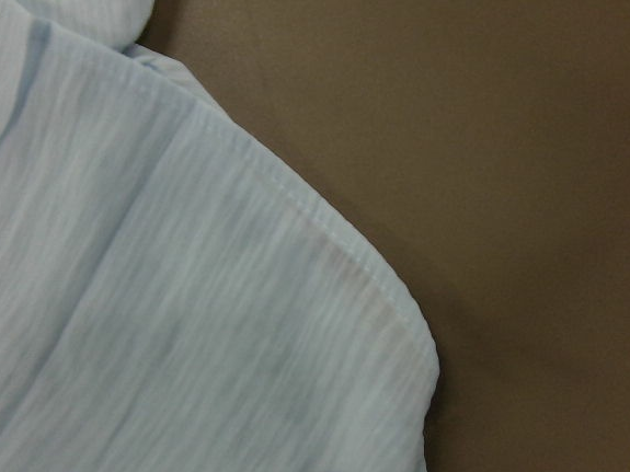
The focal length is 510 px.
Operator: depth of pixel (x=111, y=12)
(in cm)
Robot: 16.8
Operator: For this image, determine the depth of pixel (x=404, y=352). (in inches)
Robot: 5.8
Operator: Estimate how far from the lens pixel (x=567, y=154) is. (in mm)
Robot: 153
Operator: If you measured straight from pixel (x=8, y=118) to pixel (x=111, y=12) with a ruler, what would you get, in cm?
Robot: 5.2
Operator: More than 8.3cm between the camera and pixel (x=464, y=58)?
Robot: Yes.
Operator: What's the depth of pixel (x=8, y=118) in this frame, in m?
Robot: 0.175
